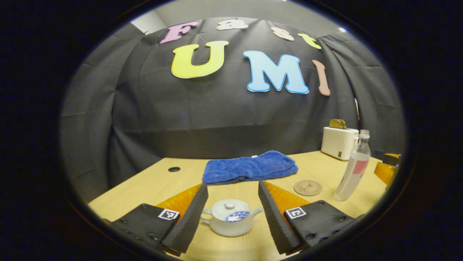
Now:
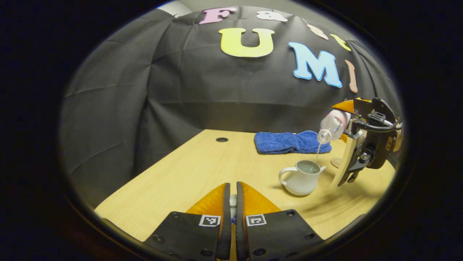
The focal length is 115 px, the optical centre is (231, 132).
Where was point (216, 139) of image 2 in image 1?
[169, 169]
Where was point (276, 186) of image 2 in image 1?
[208, 225]
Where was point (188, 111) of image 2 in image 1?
[146, 140]
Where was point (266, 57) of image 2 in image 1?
[217, 74]
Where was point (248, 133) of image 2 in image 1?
[204, 161]
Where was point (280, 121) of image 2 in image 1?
[237, 143]
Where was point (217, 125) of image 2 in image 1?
[175, 154]
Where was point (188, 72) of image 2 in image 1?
[143, 99]
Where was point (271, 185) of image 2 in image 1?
[202, 223]
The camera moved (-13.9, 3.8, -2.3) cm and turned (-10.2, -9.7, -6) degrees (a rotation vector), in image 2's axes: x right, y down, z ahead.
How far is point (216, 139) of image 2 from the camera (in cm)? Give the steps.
In image 1: (169, 169)
Lens distortion: too large to triangulate
Depth: about 51.5 cm
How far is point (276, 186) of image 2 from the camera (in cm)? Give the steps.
In image 1: (208, 225)
Lens distortion: too large to triangulate
Depth: about 22.1 cm
